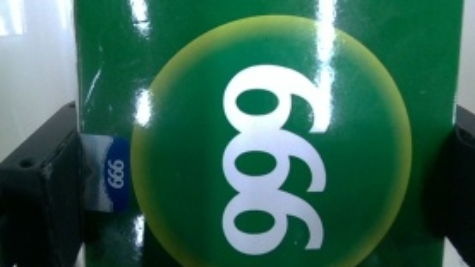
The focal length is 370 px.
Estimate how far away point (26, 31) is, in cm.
18.6
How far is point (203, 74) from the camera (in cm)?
7.3
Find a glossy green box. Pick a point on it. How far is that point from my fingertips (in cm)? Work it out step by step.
Where the fingertips would meet: at (254, 122), depth ≈ 11.2 cm
Glossy green box: at (268, 38), depth ≈ 7.2 cm
Ahead = object depth - fingertip depth = 7.2 - 11.2 = -4.0 cm
Right of the fingertips ≈ -0.1 cm
Down from the fingertips ≈ -1.9 cm
Total distance = √(ahead² + right² + down²) = √((-4.0)² + (-0.1)² + (-1.9)²) = 4.4 cm
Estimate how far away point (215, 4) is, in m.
0.071
